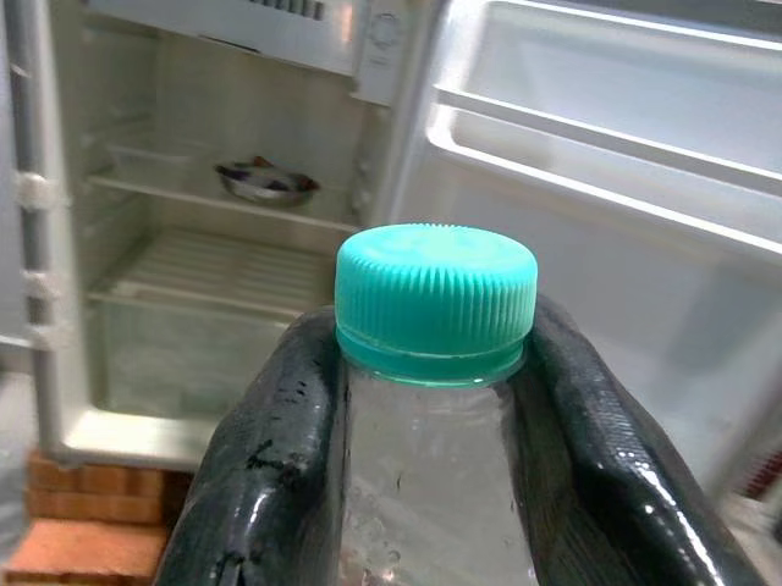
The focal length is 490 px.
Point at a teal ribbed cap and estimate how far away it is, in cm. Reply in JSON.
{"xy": [436, 293], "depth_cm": 6.5}
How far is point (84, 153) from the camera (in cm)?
61.5
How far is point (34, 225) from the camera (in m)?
0.596
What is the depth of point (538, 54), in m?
0.457
